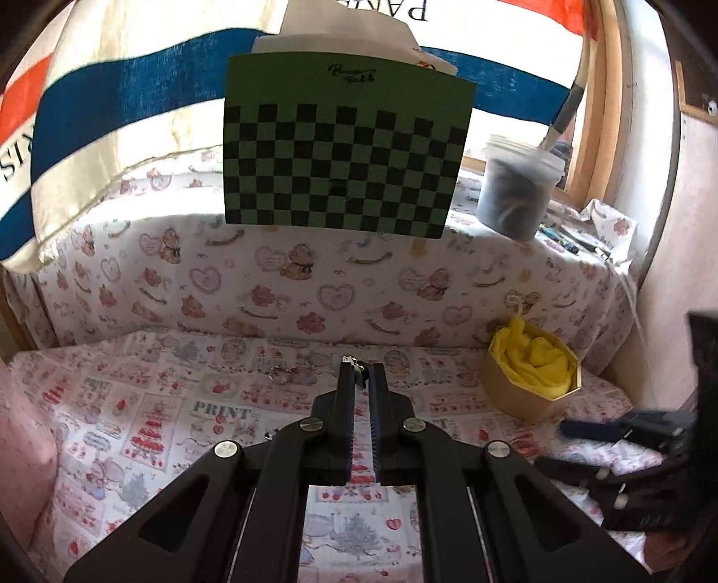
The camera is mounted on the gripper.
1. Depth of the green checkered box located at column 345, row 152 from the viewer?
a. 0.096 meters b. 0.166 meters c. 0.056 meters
b. 0.166 meters
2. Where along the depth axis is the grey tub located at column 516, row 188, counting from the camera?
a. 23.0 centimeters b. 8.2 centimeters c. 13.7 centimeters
a. 23.0 centimeters
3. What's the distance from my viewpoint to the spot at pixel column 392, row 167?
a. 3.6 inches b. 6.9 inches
b. 6.9 inches
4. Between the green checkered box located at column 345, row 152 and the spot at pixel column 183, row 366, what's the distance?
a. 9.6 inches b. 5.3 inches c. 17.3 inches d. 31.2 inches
a. 9.6 inches
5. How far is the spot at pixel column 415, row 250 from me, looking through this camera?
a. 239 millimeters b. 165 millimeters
a. 239 millimeters
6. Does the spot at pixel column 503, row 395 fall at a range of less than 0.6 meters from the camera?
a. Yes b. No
a. Yes
